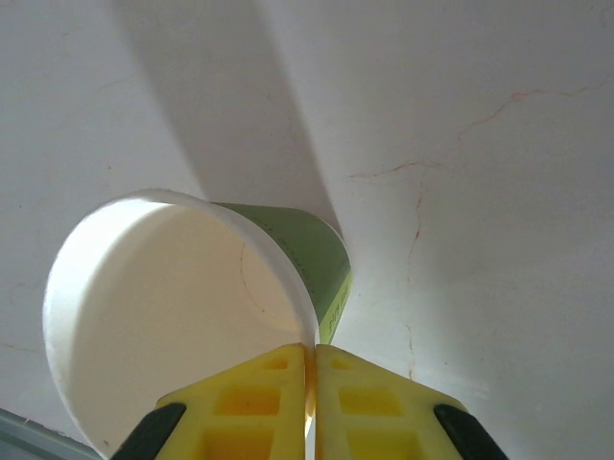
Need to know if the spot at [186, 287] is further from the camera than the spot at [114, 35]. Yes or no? no
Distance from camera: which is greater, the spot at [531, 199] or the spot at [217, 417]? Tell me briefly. Probably the spot at [531, 199].
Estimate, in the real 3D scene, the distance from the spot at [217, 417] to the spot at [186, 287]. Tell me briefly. roughly 10.5 cm
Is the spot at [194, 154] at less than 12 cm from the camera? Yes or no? no
